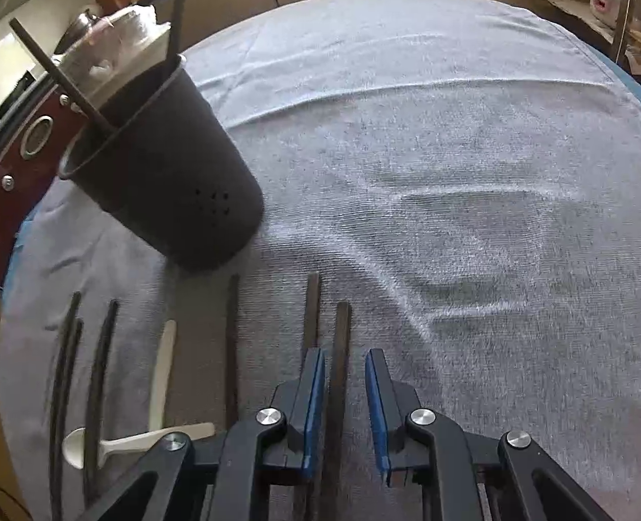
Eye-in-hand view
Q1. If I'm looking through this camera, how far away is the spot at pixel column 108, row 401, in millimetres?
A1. Depth: 162 mm.

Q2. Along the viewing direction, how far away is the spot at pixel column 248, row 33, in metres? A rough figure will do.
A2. It's 0.39 m away.

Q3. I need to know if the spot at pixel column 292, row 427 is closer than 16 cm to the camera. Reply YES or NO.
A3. YES

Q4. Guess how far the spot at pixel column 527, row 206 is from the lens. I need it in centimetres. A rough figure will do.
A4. 14 cm, roughly.

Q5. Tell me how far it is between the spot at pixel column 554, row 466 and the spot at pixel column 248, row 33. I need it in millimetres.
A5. I'd say 563 mm.

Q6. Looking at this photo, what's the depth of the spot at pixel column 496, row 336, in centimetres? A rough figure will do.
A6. The spot at pixel column 496, row 336 sits about 12 cm away.

